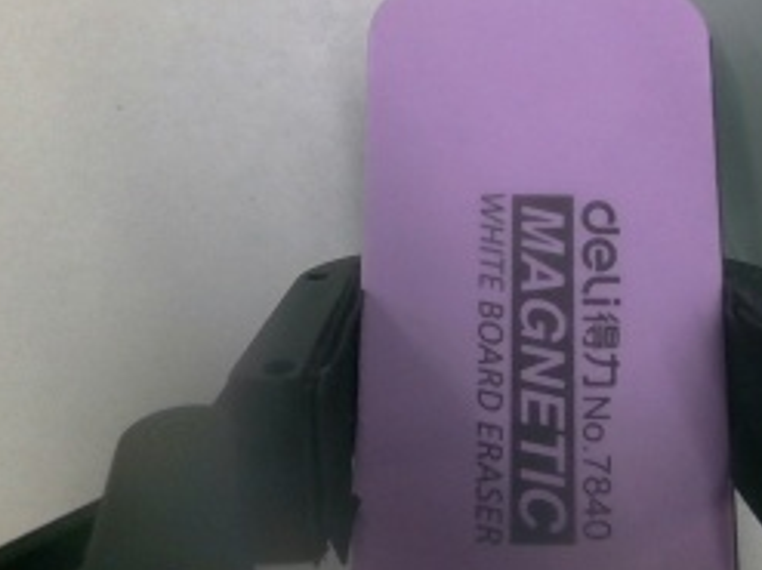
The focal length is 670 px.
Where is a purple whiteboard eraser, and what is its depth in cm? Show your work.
Pixel: (544, 519)
Edge pixels: (365, 309), (720, 309)
Size in pixels = 720 − 365 = 355 px
Physical size ≈ 4.1 cm
Distance from the camera = focal length × physical size / size in pixels = 670 × 4.1 / 355 = 7.7 cm
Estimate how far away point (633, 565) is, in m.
0.073
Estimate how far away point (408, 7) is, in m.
0.084
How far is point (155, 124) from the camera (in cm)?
12.2
